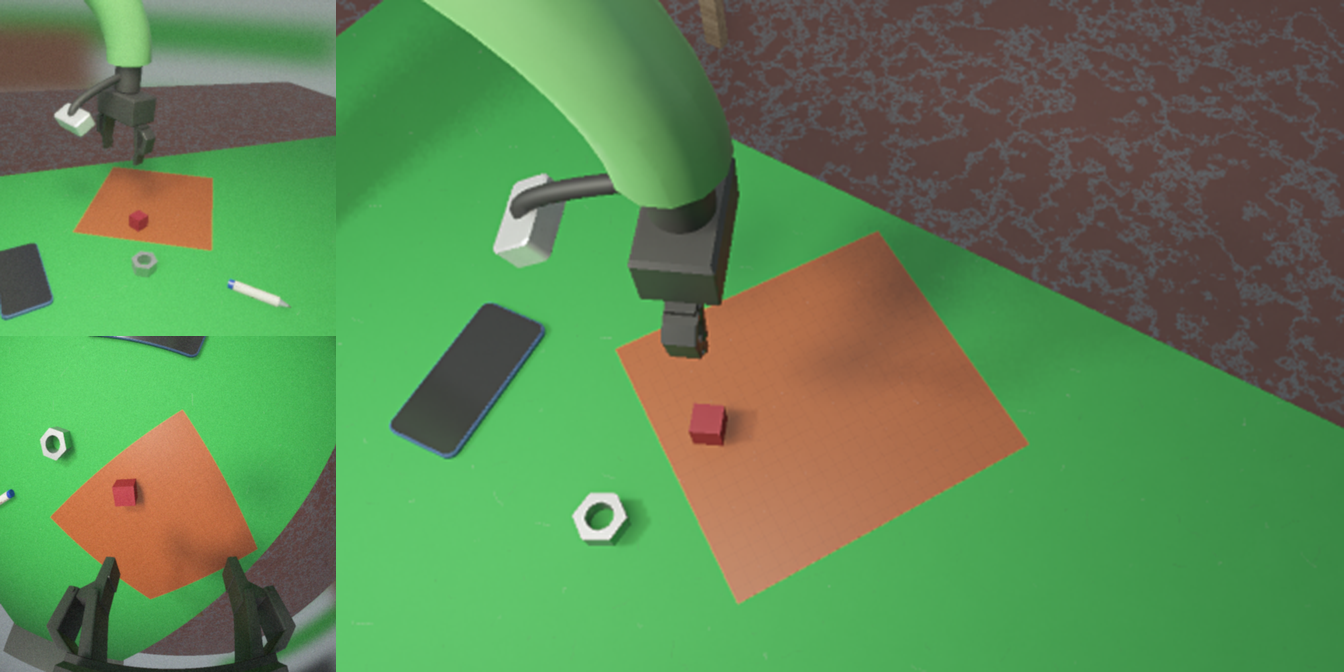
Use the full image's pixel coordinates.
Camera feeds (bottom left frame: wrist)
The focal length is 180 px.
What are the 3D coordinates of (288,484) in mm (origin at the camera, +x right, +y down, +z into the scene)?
(203, -33, 247)

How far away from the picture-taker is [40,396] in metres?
0.16

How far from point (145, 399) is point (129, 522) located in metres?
0.18

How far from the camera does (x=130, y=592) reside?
360 millimetres

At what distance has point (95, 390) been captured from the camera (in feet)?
0.57

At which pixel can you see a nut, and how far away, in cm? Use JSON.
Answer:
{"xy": [50, 444], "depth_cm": 19.2}

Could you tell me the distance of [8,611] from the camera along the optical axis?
522 millimetres

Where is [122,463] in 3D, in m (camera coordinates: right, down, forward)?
(-0.060, -0.053, 0.222)

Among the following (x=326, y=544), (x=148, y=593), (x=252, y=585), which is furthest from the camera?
(x=326, y=544)

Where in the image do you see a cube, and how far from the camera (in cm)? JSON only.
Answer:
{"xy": [125, 492], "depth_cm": 21.2}

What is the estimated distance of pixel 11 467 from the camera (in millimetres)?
207

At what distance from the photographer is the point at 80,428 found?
0.639 feet

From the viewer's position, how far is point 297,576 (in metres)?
1.90

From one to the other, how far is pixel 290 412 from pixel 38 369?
14.45 inches

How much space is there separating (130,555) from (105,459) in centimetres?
17.5

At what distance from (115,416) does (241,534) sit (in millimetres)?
273

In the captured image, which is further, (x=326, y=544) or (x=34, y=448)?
(x=326, y=544)

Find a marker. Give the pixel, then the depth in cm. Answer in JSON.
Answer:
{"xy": [2, 498], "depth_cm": 21.6}

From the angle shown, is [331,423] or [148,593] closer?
[331,423]

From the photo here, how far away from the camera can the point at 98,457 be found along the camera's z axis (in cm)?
21.6
